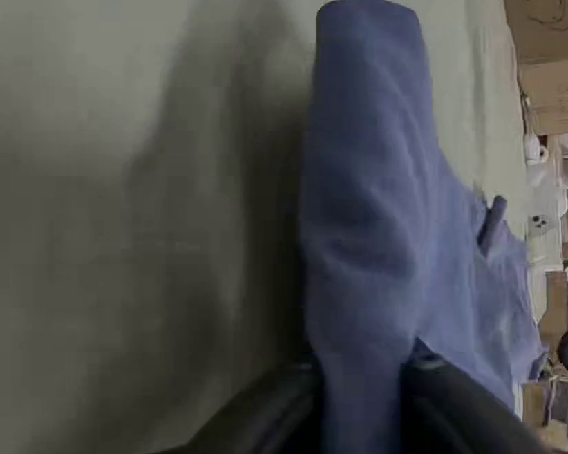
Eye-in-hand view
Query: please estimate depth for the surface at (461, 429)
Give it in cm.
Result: 6.2 centimeters
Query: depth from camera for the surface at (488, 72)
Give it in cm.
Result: 39.9 centimeters
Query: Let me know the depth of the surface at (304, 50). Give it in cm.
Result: 13.1 centimeters
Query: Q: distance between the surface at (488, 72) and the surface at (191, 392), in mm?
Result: 461 millimeters
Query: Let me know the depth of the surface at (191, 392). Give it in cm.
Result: 9.7 centimeters
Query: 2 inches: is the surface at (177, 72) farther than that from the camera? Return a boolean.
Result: true
